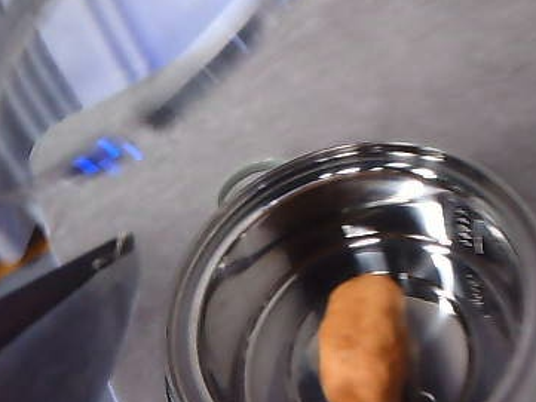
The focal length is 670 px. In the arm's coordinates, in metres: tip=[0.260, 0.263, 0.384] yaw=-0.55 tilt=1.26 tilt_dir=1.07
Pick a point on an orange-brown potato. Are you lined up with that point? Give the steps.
Orange-brown potato: pixel (364, 352)
Where the gripper would land, going straight down: below the image
Gap right in the image ≈ -0.027 m
Gap up in the image ≈ 0.137 m
Image right, in the arm's axes = (cos(yaw), sin(yaw)) = (cos(-0.55), sin(-0.55)) = (0.853, -0.523)
Image up, in the arm's axes = (-sin(yaw), cos(yaw)) = (0.523, 0.853)
Move = gap right × image right + gap up × image up = -0.027 × (0.853, -0.523) + 0.137 × (0.523, 0.853) = (0.049, 0.131) m
Goal = tip + move = (0.260, 0.263) + (0.049, 0.131) = (0.309, 0.394) m
Length of the move = √(0.049² + 0.131²) = 0.140 m
Lined up (within 0.02 m)? 0.140 ≥ 0.02, so no
